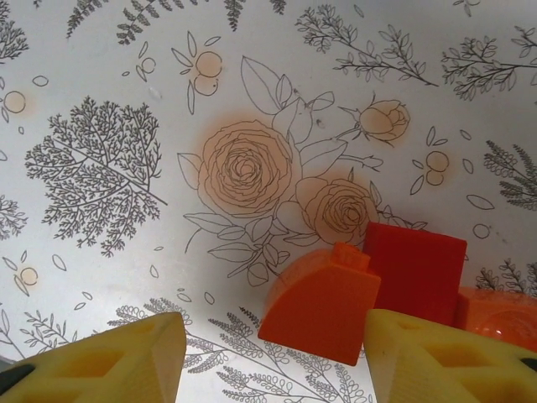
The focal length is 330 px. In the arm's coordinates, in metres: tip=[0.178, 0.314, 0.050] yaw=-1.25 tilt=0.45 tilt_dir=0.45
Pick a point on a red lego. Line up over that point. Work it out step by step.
Red lego: at (415, 264)
Where the gripper would land: (276, 313)
Gap right in the picture ≈ 0.048 m
Gap up in the picture ≈ 0.014 m
Picture right, in the arm's axes = (cos(yaw), sin(yaw)) = (cos(-1.25), sin(-1.25)) = (0.315, -0.949)
Picture up, in the arm's axes = (-sin(yaw), cos(yaw)) = (0.949, 0.315)
Move = gap right × picture right + gap up × picture up = 0.048 × (0.315, -0.949) + 0.014 × (0.949, 0.315) = (0.028, -0.041) m
Target = tip + move = (0.178, 0.314) + (0.028, -0.041) = (0.206, 0.273) m
Length of the move = √(0.028² + (-0.041)²) = 0.050 m
Already lined up (within 0.02 m)? 0.050 ≥ 0.02, so no
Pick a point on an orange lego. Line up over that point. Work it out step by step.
Orange lego: at (323, 302)
Where the gripper would land: (276, 313)
Gap right in the picture ≈ 0.015 m
Gap up in the picture ≈ 0.003 m
Picture right, in the arm's axes = (cos(yaw), sin(yaw)) = (cos(-1.25), sin(-1.25)) = (0.315, -0.949)
Picture up, in the arm's axes = (-sin(yaw), cos(yaw)) = (0.949, 0.315)
Move = gap right × picture right + gap up × picture up = 0.015 × (0.315, -0.949) + 0.003 × (0.949, 0.315) = (0.008, -0.013) m
Target = tip + move = (0.178, 0.314) + (0.008, -0.013) = (0.186, 0.301) m
Length of the move = √(0.008² + (-0.013)²) = 0.015 m
Already lined up (within 0.02 m)? 0.015 < 0.02, so yes
